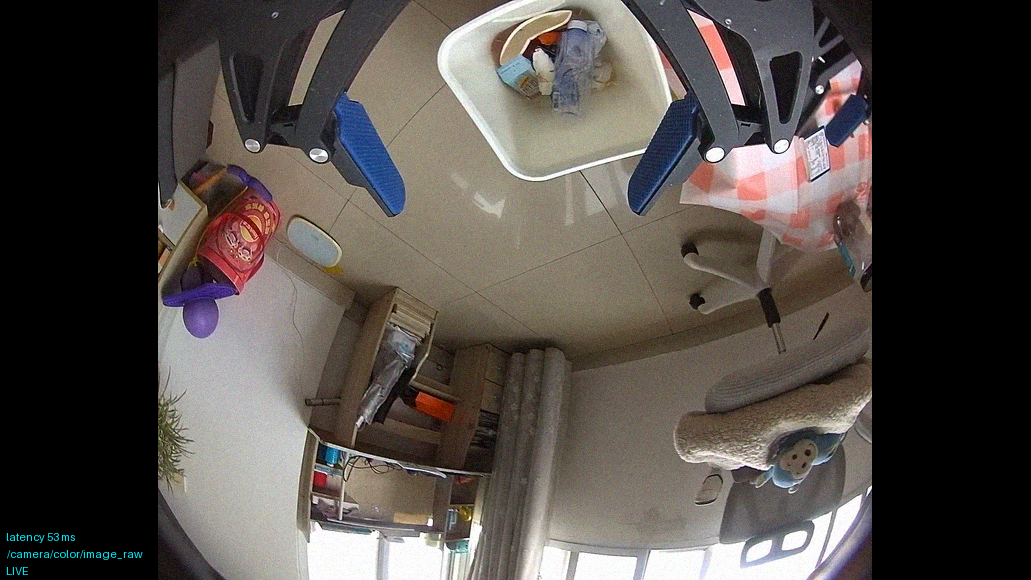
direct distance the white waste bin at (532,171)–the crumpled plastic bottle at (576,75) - 20.7 centimetres
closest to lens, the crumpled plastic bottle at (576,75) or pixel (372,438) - The crumpled plastic bottle at (576,75)
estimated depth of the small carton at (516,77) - 34.0 centimetres
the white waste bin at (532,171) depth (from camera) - 33.7 centimetres
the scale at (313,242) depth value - 88.2 centimetres
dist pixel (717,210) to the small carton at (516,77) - 63.0 centimetres
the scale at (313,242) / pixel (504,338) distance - 102.4 centimetres
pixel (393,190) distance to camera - 9.8 centimetres
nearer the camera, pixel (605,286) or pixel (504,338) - Pixel (605,286)
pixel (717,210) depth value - 59.5 centimetres
